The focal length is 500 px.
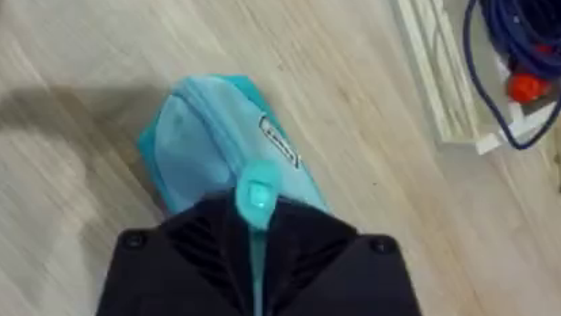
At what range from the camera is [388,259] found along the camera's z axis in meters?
0.16

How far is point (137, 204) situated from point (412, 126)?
0.658ft

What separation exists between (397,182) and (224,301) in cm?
24.8

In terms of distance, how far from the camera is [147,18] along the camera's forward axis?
0.29m

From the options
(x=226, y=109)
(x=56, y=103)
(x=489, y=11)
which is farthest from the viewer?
(x=489, y=11)

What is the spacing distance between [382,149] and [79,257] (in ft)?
0.70

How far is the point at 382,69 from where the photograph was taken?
0.35 m

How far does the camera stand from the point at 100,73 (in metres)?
0.29

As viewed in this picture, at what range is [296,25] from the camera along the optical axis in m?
0.33

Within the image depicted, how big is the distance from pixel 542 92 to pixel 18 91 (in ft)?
1.06

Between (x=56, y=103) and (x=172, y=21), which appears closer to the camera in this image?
(x=56, y=103)

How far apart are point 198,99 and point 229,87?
0.77 inches

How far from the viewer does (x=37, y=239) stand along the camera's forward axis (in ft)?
0.91

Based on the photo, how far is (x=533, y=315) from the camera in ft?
1.37

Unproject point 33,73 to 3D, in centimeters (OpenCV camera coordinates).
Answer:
(-13.9, -4.7, 27.3)

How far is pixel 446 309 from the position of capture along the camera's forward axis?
0.39 metres

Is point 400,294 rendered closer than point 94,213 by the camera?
Yes

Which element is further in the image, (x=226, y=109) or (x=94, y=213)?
(x=94, y=213)

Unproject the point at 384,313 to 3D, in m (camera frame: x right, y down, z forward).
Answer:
(0.028, 0.043, 0.137)

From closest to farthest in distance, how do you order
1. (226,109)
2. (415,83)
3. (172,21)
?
(226,109) → (172,21) → (415,83)

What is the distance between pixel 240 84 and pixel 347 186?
0.14 m

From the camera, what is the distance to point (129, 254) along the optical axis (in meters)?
0.15

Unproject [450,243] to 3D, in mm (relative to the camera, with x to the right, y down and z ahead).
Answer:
(129, 65, 383)
